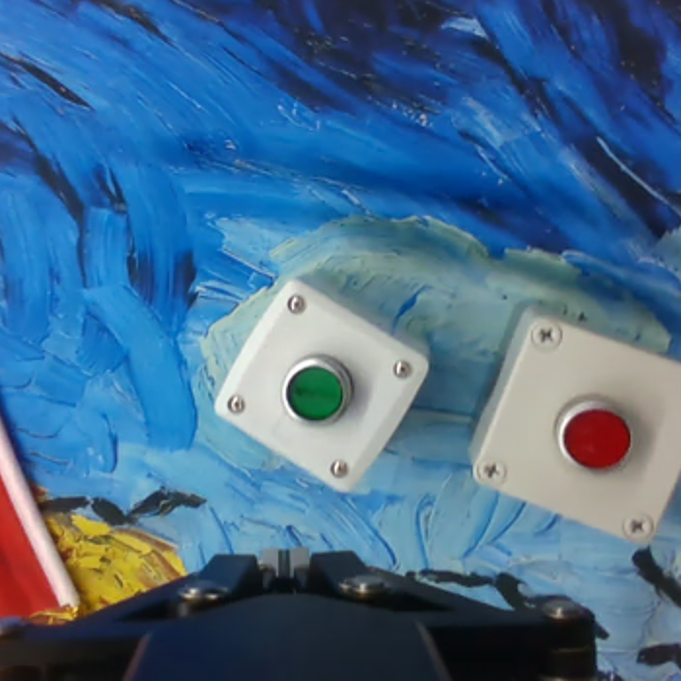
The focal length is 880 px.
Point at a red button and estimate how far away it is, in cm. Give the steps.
Pixel: (594, 430)
Opposite edges: (563, 438), (629, 438)
Size in the image = 629 - 563 = 66 px
Actual size: about 2.3 cm
Distance from the camera = focal length * actual size / size in the image = 880 * 2.3 / 66 = 30.7 cm
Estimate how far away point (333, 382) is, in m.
0.352
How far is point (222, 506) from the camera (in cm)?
45.0
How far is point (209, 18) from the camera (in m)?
0.421
